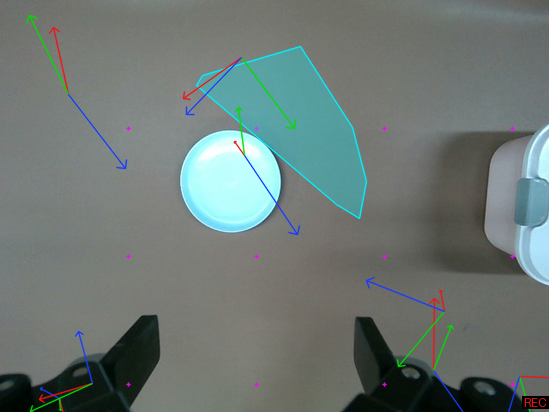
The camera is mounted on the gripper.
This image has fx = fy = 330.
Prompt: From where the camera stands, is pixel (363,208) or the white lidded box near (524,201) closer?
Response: white lidded box near (524,201)

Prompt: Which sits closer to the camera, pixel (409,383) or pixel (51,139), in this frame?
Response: pixel (409,383)

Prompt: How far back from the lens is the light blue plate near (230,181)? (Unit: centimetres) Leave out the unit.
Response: 61.9

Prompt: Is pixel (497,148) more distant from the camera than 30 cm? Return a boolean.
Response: True

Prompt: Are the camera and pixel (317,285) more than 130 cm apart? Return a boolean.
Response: False

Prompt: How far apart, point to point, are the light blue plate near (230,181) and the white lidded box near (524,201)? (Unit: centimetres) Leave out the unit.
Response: 45.8

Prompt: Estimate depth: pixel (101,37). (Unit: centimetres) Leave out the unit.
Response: 60.7

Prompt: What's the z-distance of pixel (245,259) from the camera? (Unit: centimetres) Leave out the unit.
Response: 64.1

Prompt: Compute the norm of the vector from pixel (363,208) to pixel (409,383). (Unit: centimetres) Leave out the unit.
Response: 53.2

